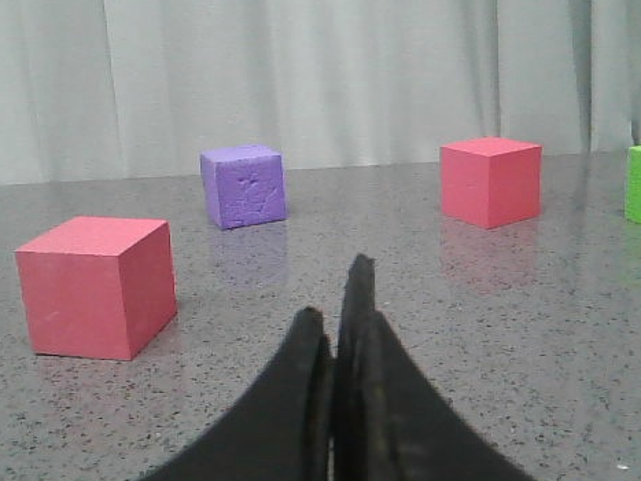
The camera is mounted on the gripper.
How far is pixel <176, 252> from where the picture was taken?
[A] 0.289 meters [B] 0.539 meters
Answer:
B
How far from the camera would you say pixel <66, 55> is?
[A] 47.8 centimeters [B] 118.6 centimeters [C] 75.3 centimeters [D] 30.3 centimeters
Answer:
C
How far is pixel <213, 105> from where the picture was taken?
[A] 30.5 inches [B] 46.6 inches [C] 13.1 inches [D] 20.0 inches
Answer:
A
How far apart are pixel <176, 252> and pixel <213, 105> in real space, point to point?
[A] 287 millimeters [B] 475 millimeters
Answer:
A
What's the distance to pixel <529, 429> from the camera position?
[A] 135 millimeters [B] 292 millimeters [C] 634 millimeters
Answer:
B
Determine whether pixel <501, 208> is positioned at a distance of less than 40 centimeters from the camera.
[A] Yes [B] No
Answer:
B
